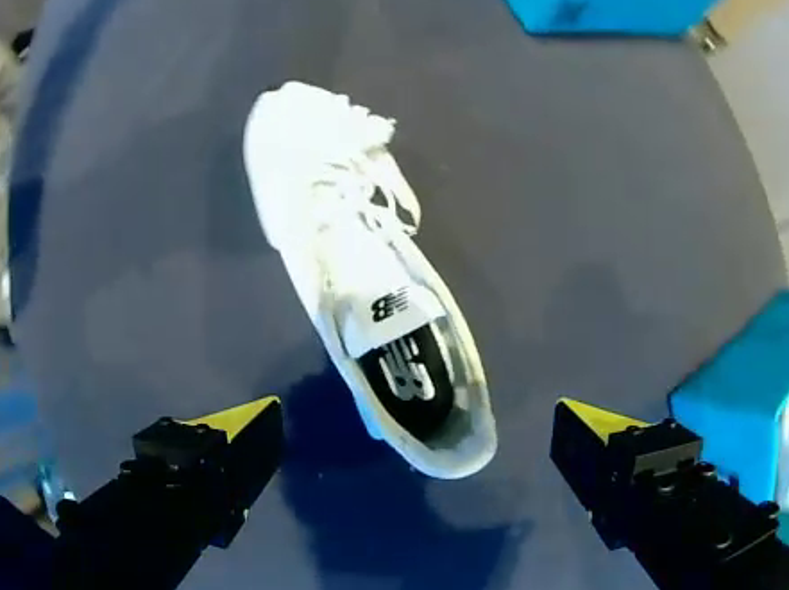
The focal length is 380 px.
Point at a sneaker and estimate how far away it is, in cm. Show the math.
Pixel: (362, 278)
Opposite edges: (302, 307), (428, 260)
Span in pixels = √((428 - 302)² + (307 - 260)²) = 134 px
True span ≈ 7.3 cm
Depth = focal length × true span / span in pixels = 380 × 7.3 / 134 = 20.7 cm
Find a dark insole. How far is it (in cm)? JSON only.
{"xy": [405, 367], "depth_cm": 24.9}
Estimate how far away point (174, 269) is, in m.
0.267
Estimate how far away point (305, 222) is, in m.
0.205
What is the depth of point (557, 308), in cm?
30.7
